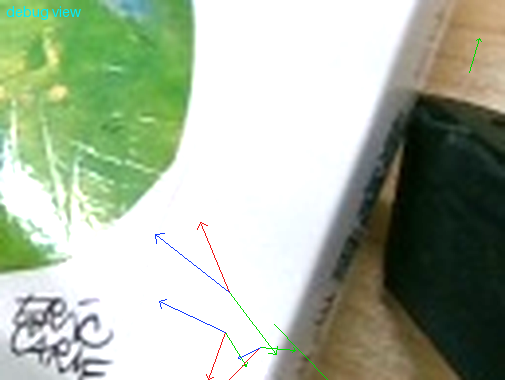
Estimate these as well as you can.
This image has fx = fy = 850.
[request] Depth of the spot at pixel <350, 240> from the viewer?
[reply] about 8.7cm
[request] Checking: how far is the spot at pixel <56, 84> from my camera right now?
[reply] about 8.5cm
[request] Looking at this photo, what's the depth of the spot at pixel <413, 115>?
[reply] about 9.2cm
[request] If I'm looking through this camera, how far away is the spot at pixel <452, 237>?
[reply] about 8.8cm
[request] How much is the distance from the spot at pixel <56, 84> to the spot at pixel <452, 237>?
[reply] about 4.1cm
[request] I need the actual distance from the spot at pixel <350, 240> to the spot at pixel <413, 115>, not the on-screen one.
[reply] about 1.5cm
